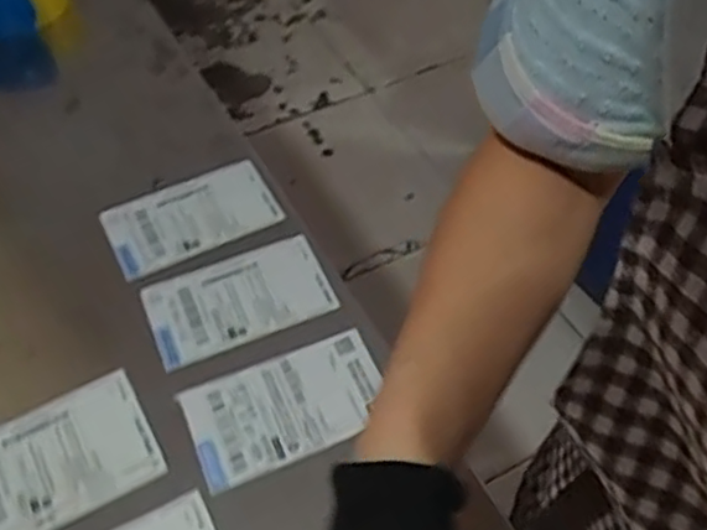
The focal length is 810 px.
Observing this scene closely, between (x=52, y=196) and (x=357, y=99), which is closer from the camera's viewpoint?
(x=52, y=196)

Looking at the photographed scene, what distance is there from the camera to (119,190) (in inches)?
35.80

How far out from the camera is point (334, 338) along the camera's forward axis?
582 millimetres

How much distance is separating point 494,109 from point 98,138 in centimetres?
55.5

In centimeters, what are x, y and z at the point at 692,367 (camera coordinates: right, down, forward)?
(9.4, 2.8, 22.0)

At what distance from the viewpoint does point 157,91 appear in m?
0.794

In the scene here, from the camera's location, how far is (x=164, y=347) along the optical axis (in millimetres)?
578

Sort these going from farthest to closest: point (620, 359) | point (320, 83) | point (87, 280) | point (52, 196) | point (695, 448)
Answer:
point (320, 83) → point (87, 280) → point (52, 196) → point (620, 359) → point (695, 448)

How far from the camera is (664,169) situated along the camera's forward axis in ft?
0.714

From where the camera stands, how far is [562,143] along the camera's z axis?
1.185 ft

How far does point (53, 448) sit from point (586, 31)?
418mm

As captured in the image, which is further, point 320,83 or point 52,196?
point 320,83

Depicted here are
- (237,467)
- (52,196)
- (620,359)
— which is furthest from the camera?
(52,196)

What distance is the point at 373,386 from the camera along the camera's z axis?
56.1cm

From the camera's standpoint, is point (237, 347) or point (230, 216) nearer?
point (237, 347)

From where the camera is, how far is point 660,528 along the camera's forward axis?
0.274 meters

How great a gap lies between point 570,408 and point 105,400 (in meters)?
0.365

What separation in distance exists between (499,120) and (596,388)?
15.0 centimetres

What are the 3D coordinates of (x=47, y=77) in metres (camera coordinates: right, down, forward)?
(-0.332, -0.204, 0.894)

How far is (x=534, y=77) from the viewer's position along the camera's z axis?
343mm

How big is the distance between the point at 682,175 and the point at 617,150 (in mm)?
150

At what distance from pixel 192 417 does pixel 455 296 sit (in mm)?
257

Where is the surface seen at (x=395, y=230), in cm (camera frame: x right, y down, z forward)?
(9.2, -7.4, 176.0)
